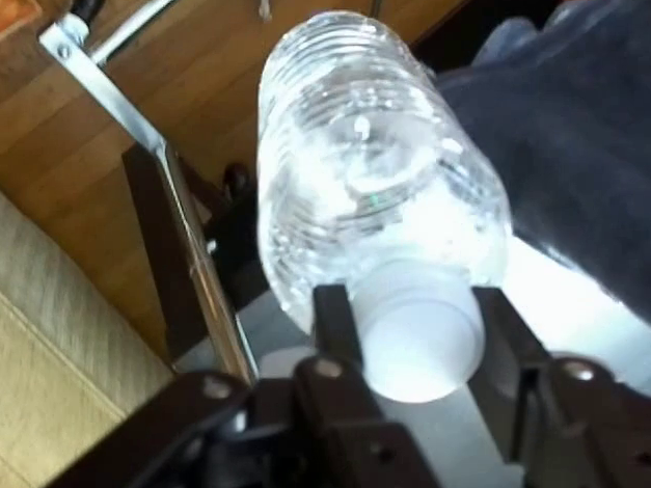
Operator: Please report the distance between the lens and the spot at (419, 381). I need it in inches. Just the number.
Robot: 6.5
Operator: Please report the distance between the lens and the spot at (82, 290). I need it in inches. Just the number.
Robot: 35.3
Operator: Please report the distance between the lens and the spot at (251, 123). I need it in inches. Just the number.
Robot: 39.5
Operator: Please report the distance between the lens and the spot at (88, 109). I need it in inches. Just the number.
Robot: 36.6
Operator: Please report the distance between the lens and the spot at (478, 30). I need it in inches. Just the number.
Robot: 31.8
Operator: Please report the distance between the lens and the spot at (131, 286). I need it in inches. Just the number.
Robot: 41.4
